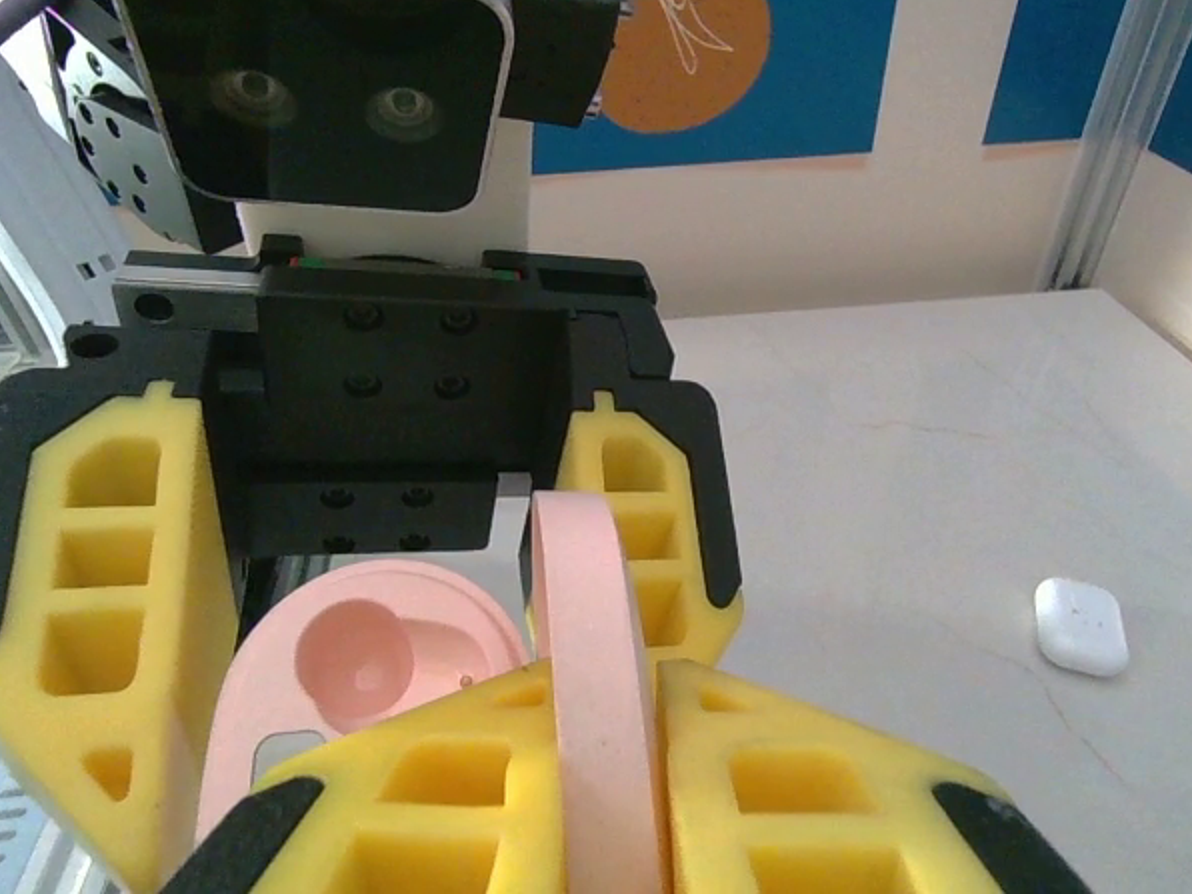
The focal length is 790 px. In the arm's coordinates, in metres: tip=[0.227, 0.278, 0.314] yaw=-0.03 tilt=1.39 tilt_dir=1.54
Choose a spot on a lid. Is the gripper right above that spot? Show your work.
Lid: at (593, 635)
Where the gripper would land: (625, 695)
Gap right in the image ≈ -0.003 m
Gap up in the image ≈ -0.009 m, ignoring height (the point only appears above the landing spot because of the viewpoint)
Image right, in the arm's axes = (cos(yaw), sin(yaw)) = (cos(-0.03), sin(-0.03)) = (1.000, -0.030)
Image up, in the arm's axes = (-sin(yaw), cos(yaw)) = (0.030, 1.000)
Move = gap right * image right + gap up * image up = -0.003 * (1.000, -0.030) + (-0.009) * (0.030, 1.000) = (-0.003, -0.009) m
Goal = tip + move = (0.227, 0.278) + (-0.003, -0.009) = (0.224, 0.269) m
Distance to move = sqrt((-0.003)^2 + (-0.009)^2) = 0.009 m
Lined up (within 0.02 m)? 0.009 < 0.02, so yes
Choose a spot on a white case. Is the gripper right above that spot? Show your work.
White case: at (1083, 625)
Where the gripper would land: (625, 695)
Gap right in the image ≈ 0.257 m
Gap up in the image ≈ 0.224 m
Image right, in the arm's axes = (cos(yaw), sin(yaw)) = (cos(-0.03), sin(-0.03)) = (1.000, -0.030)
Image up, in the arm's axes = (-sin(yaw), cos(yaw)) = (0.030, 1.000)
Move = gap right * image right + gap up * image up = 0.257 * (1.000, -0.030) + 0.224 * (0.030, 1.000) = (0.264, 0.216) m
Goal = tip + move = (0.227, 0.278) + (0.264, 0.216) = (0.491, 0.494) m
Distance to move = sqrt(0.264^2 + 0.216^2) = 0.341 m
Lined up (within 0.02 m)? 0.341 >= 0.02, so no
